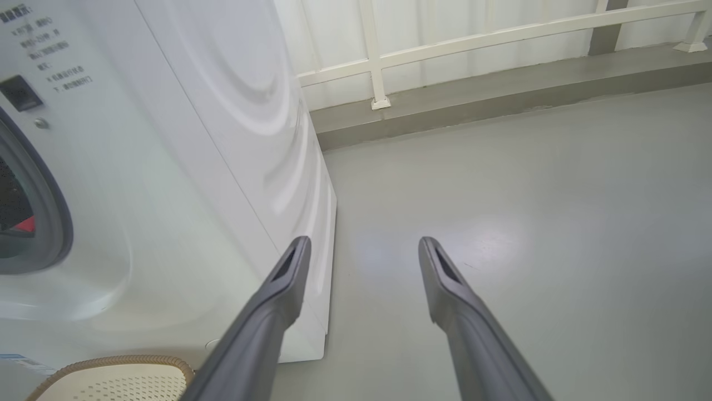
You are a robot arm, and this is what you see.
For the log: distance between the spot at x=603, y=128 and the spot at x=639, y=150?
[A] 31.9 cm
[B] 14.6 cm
[B] 14.6 cm
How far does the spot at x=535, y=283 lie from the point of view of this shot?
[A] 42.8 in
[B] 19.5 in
[B] 19.5 in
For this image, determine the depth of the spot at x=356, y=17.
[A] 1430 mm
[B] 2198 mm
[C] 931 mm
[C] 931 mm
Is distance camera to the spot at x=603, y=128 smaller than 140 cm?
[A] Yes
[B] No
[A] Yes
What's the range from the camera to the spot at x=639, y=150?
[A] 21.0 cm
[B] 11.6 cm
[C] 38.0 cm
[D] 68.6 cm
[D] 68.6 cm
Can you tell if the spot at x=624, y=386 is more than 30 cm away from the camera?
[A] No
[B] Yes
[B] Yes
